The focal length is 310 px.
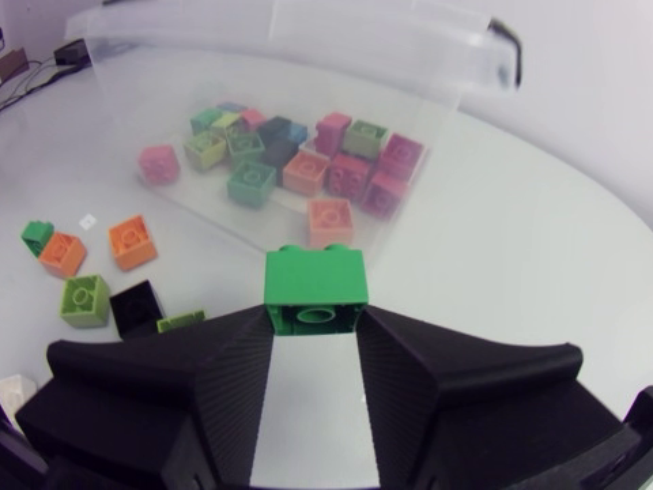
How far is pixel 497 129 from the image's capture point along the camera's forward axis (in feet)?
1.398

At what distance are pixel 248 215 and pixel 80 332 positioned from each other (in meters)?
0.153

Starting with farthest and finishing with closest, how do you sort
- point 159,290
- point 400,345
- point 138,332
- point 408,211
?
point 408,211
point 159,290
point 138,332
point 400,345

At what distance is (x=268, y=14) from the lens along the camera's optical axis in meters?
0.075

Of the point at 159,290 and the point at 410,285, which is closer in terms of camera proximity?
the point at 159,290

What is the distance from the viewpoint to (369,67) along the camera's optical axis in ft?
0.250

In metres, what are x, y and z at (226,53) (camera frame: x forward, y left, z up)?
(0.101, 0.039, 0.075)

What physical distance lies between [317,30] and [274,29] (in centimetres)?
1.5

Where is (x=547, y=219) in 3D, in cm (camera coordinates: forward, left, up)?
(29.6, -26.0, 2.6)

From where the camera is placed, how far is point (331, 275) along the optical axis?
95mm

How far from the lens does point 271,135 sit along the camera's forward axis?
0.131m

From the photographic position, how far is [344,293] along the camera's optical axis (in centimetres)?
9.2

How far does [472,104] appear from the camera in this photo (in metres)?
0.441

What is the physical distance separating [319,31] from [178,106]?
0.360 feet

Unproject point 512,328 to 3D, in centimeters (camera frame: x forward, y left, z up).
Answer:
(20.5, -14.5, -6.7)

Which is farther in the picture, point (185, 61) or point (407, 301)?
point (407, 301)

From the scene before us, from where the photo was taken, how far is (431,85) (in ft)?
0.247

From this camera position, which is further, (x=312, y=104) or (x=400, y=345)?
(x=312, y=104)

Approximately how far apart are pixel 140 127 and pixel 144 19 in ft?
0.351

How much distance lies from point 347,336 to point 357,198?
9.8 cm

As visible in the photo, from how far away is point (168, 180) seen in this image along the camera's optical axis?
0.223m

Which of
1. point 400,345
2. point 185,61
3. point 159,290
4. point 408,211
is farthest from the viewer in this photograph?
point 408,211

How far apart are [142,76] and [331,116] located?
0.126 meters
